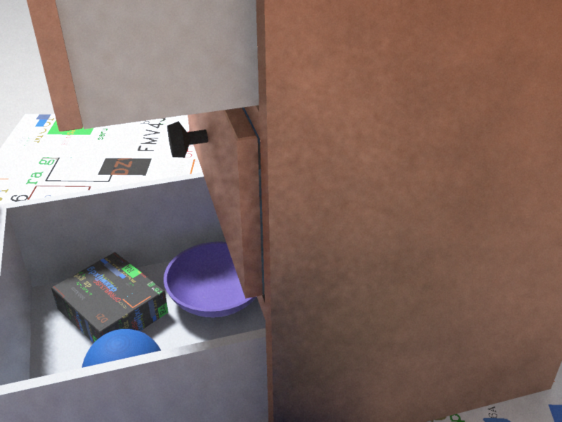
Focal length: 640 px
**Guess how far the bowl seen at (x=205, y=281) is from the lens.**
0.649 metres

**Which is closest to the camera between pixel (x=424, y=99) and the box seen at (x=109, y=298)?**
Pixel (x=424, y=99)

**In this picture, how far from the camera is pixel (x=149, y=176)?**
0.845 metres

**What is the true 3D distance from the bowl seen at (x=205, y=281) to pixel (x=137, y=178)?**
0.250 metres

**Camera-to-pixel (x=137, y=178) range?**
0.841 metres

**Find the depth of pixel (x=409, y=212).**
0.394 metres

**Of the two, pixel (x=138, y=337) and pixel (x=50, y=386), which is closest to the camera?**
Pixel (x=50, y=386)

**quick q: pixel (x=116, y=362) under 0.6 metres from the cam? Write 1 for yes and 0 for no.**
1

